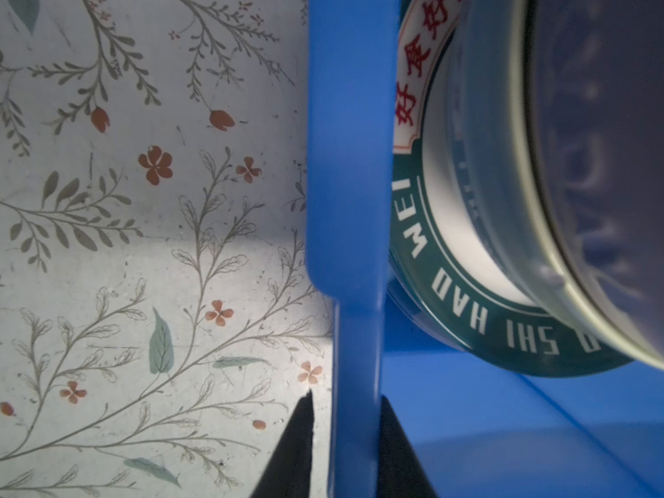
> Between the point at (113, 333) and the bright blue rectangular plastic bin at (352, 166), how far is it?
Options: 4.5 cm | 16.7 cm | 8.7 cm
16.7 cm
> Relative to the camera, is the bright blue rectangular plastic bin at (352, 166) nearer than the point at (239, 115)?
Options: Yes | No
Yes
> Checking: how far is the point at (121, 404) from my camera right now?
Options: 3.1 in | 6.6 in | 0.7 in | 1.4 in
6.6 in
